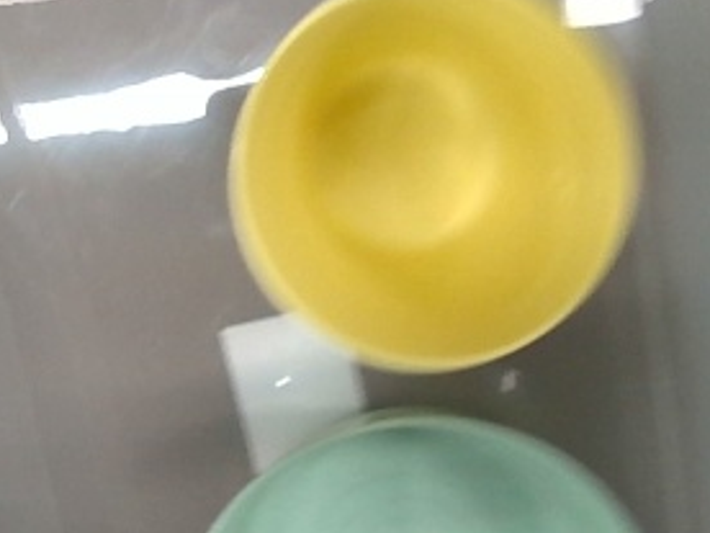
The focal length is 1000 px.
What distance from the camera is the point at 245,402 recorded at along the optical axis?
0.290 meters

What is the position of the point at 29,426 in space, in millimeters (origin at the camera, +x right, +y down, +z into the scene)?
(-97, 48, 290)

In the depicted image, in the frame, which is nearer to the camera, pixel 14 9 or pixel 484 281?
pixel 484 281

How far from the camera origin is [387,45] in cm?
25.5

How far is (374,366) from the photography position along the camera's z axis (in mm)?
289

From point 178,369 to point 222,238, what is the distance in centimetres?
4.1

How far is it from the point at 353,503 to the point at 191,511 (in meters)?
0.049

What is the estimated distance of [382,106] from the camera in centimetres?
27.0

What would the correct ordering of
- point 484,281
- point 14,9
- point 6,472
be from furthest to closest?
1. point 6,472
2. point 14,9
3. point 484,281

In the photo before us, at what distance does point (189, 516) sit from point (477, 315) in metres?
0.123

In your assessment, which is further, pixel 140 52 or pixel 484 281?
pixel 140 52

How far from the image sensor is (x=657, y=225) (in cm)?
28.5

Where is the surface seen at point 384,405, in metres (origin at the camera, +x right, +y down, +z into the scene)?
(0.008, 0.041, 0.292)

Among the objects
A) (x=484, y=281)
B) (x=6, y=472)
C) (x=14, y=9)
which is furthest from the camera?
(x=6, y=472)

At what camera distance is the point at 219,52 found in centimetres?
27.5

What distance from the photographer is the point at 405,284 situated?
0.254m

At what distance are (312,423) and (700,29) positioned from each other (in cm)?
14.9

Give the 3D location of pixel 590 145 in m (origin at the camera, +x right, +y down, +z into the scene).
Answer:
(0.049, -0.025, 0.211)

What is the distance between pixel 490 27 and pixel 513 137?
0.049 metres

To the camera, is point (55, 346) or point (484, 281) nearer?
point (484, 281)

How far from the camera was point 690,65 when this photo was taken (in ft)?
0.891

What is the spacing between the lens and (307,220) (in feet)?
0.847

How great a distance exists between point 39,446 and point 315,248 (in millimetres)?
112
